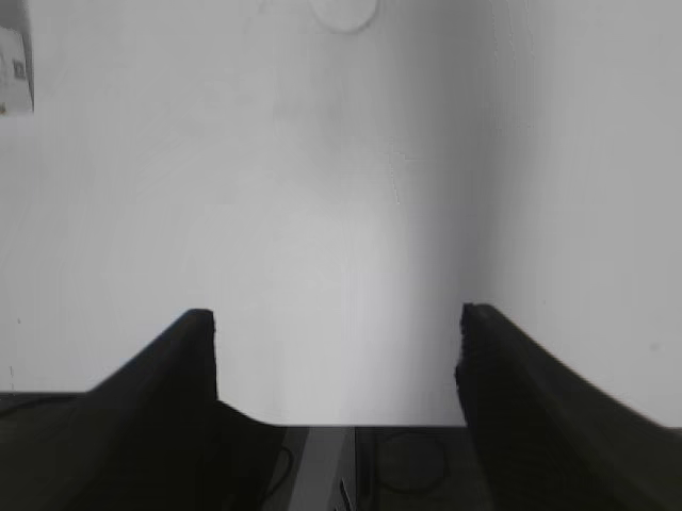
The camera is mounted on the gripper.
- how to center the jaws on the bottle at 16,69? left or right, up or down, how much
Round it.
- left: 20 centimetres and up: 3 centimetres
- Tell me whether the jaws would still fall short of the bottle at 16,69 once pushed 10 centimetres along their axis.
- yes
